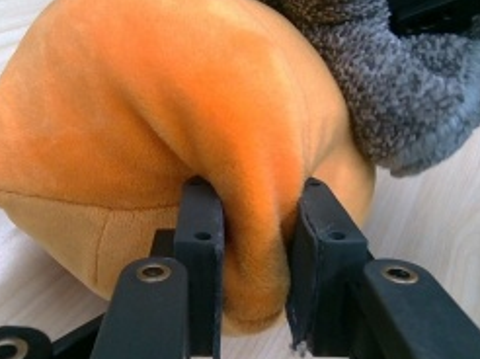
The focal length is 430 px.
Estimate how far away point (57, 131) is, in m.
0.097
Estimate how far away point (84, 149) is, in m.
0.097
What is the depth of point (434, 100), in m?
0.121
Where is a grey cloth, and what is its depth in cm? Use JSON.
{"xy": [416, 80], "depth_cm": 12.0}
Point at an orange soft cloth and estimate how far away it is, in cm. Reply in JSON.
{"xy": [164, 84], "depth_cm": 8.5}
